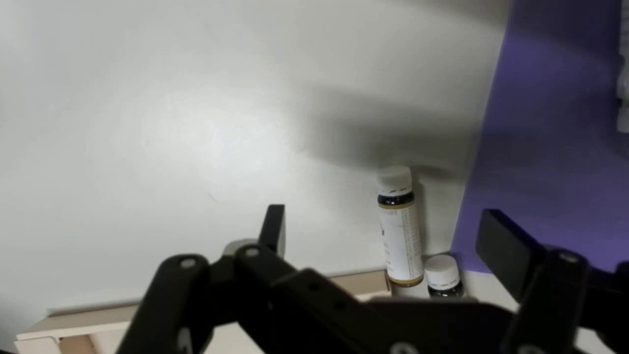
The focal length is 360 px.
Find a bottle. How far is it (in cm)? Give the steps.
Position in the image: (396, 197)
Edge pixels: (392, 166), (407, 286)
Apparent span = √((407 - 392)² + (286 - 166)²) = 121 px
Physical span ≈ 8.1 cm
Distance from the camera = focal length × physical span / apparent span = 360 × 8.1 / 121 = 24.1 cm
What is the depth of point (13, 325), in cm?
31.1
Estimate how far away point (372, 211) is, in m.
0.251
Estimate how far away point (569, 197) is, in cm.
23.4
